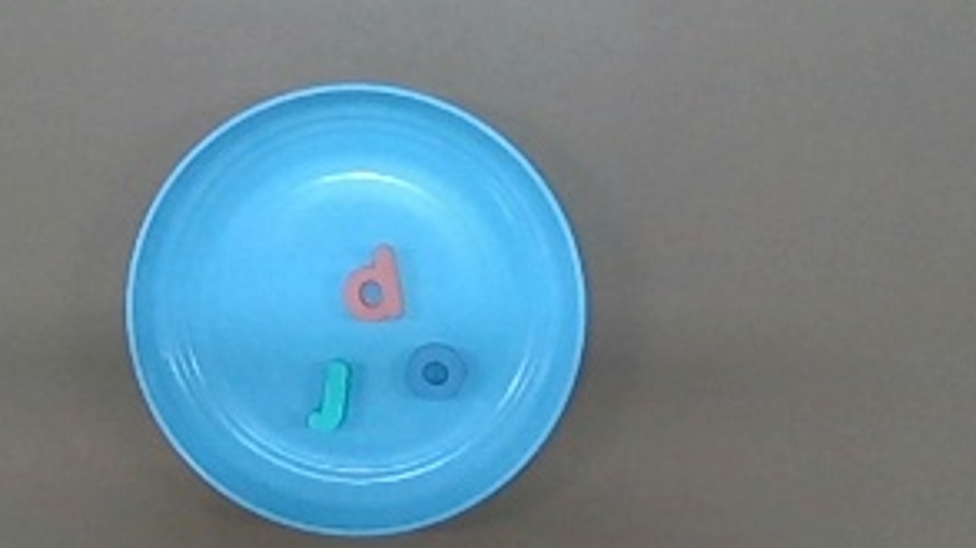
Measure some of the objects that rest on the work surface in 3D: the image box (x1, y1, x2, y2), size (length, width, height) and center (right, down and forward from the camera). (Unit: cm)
- blue plate: [126, 86, 588, 535], [19.3, 19.3, 2.2], [-5.8, 1.6, 56.9] cm

